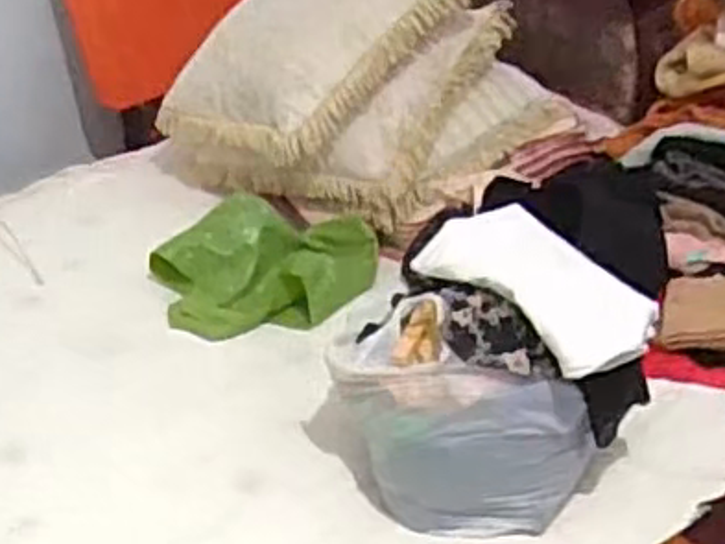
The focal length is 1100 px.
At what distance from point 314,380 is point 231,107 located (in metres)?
0.558

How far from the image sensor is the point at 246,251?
171.9 cm

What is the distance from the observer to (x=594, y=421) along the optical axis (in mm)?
1233

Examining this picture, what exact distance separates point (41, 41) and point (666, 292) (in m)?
1.775

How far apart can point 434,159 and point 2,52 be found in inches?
53.99

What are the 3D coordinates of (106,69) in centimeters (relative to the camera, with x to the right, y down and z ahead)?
(-60.3, -47.8, 257.0)

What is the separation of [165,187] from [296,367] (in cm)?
71.5

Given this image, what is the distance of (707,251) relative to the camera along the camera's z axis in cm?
168.0

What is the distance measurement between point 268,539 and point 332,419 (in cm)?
24.0

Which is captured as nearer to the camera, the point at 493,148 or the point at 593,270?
the point at 593,270

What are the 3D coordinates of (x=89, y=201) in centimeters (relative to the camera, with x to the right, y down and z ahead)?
(-51.2, -13.2, 203.6)

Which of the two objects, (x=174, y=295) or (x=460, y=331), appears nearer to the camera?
(x=460, y=331)

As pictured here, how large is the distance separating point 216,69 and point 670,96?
755 mm

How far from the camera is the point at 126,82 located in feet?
8.437

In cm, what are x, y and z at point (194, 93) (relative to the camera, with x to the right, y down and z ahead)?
(-29.9, -31.8, 195.1)

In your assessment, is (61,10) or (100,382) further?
(61,10)

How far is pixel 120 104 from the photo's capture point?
8.593 feet

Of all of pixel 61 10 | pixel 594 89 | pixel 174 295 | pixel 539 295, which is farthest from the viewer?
pixel 61 10

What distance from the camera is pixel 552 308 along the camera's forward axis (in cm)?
118.7

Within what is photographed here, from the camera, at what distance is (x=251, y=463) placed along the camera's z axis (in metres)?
1.343

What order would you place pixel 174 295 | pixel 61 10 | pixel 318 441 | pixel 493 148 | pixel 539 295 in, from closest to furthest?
1. pixel 539 295
2. pixel 318 441
3. pixel 174 295
4. pixel 493 148
5. pixel 61 10

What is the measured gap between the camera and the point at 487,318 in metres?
1.202

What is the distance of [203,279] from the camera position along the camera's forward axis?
5.570 feet
